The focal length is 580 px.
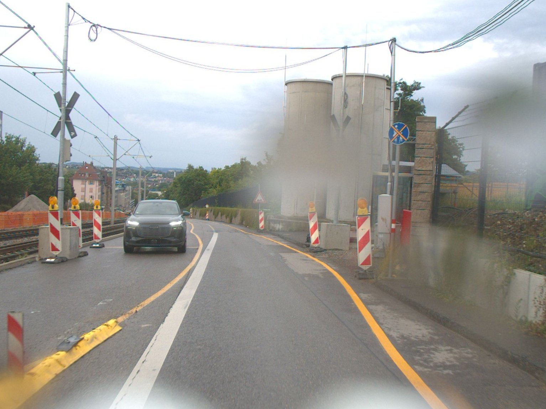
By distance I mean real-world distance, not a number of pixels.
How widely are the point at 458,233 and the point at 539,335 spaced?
154 inches

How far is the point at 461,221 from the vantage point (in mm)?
11576

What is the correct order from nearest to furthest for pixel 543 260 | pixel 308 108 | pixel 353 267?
pixel 543 260 → pixel 353 267 → pixel 308 108

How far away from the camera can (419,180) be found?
36.7 feet

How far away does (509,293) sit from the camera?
7.53m

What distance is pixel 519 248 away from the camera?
28.6 ft

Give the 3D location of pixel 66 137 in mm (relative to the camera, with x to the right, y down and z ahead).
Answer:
(-5760, -1780, 15854)

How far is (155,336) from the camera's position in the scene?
6681mm

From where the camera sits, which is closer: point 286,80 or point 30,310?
point 30,310

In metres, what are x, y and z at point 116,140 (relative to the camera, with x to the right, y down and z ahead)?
(-13.61, -5.27, 49.53)

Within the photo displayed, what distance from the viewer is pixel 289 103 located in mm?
36294

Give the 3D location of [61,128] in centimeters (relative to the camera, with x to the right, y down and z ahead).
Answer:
(-587, -200, 1581)

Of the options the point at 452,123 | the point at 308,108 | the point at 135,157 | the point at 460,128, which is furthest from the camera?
the point at 135,157

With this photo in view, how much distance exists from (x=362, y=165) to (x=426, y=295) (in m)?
23.9

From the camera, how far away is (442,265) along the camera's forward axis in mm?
10300

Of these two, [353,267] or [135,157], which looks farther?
[135,157]

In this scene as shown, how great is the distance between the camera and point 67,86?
15800 millimetres

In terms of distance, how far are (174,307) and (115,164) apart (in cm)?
4326

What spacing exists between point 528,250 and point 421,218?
3.39 metres

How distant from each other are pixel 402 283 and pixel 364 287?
0.73 m

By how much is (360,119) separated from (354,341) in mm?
27242

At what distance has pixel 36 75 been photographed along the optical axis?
1903cm

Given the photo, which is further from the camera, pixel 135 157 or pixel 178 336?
pixel 135 157
